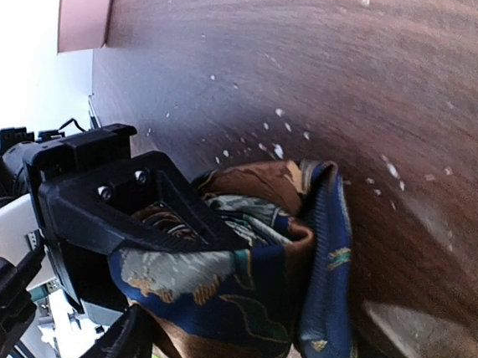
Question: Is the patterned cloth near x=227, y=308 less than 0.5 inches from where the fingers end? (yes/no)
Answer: No.

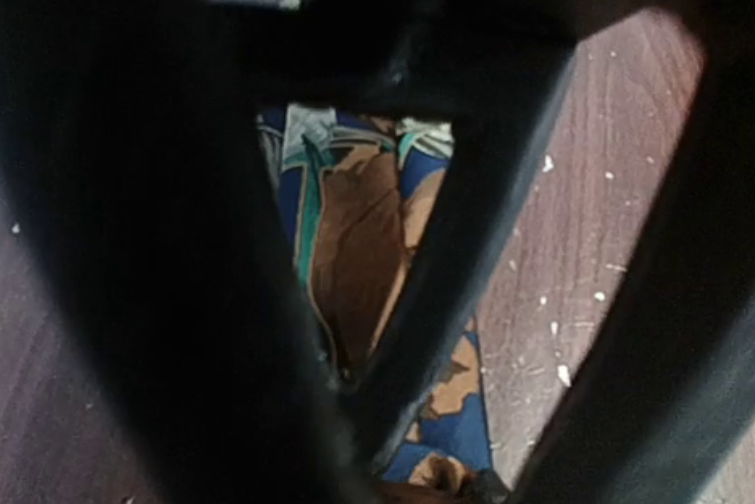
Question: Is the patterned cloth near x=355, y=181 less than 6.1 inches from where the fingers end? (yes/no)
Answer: Yes.

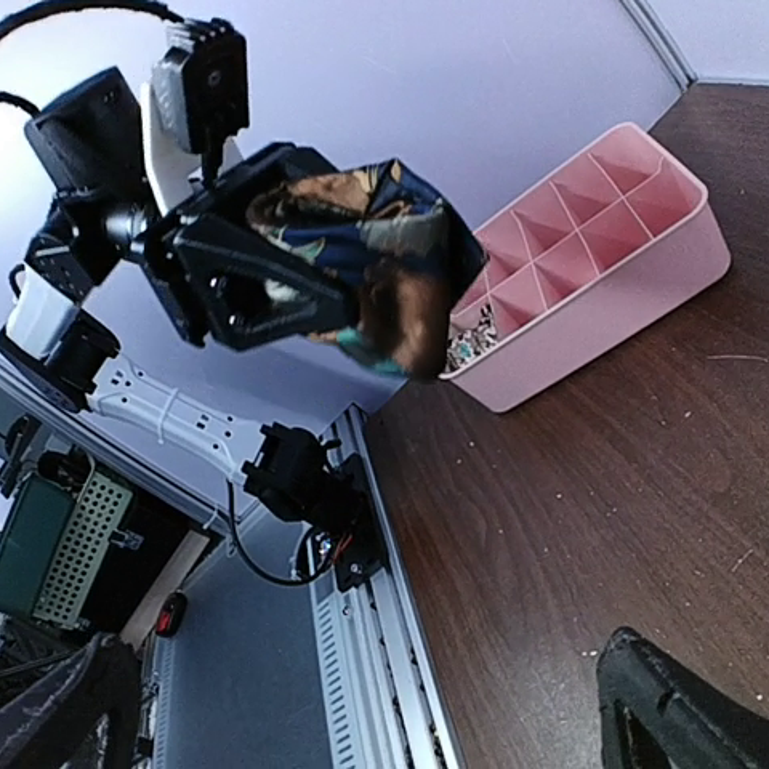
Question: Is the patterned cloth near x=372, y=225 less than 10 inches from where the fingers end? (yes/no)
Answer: Yes.

